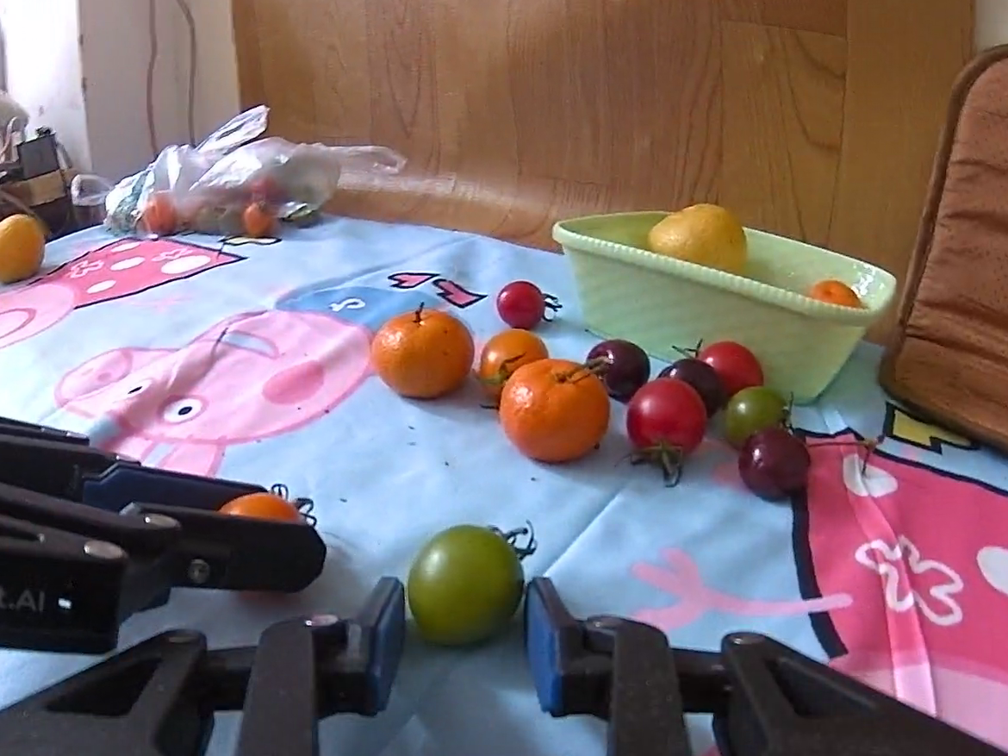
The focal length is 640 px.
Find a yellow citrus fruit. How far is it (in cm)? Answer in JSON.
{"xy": [15, 246], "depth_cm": 45.4}
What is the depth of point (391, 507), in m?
0.209
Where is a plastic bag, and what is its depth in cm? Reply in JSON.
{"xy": [235, 183], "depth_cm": 51.9}
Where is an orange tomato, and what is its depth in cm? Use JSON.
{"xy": [508, 350], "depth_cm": 25.4}
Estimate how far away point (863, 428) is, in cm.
24.8
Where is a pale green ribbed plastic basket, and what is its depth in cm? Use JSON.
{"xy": [642, 296], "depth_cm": 29.3}
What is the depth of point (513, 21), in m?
0.442
